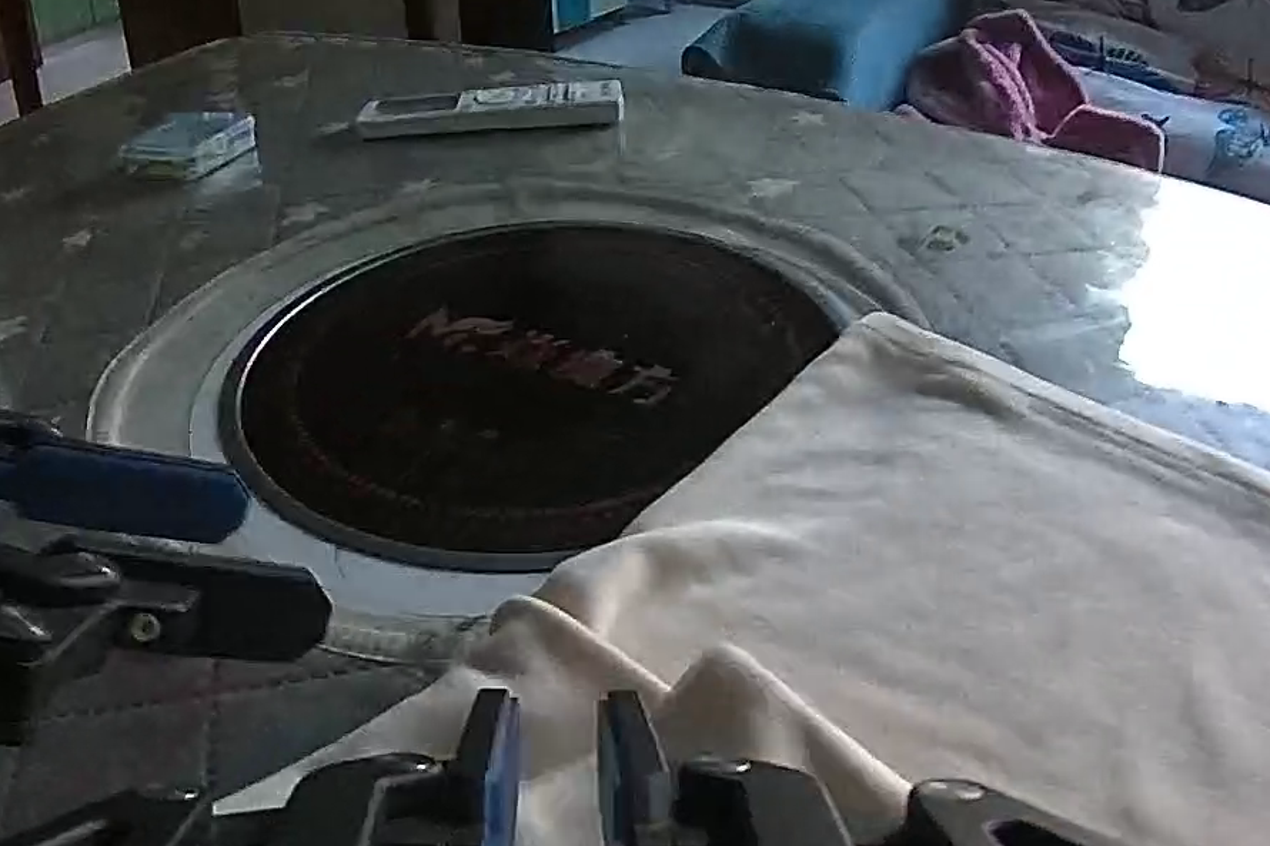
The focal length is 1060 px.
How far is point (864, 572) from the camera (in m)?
0.278
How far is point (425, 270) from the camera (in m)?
0.459
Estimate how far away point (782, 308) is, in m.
0.415
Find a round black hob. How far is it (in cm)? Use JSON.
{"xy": [478, 401], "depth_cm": 37.4}
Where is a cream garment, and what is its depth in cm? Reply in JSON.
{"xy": [938, 568], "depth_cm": 27.7}
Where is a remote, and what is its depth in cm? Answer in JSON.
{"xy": [534, 104], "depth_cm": 59.3}
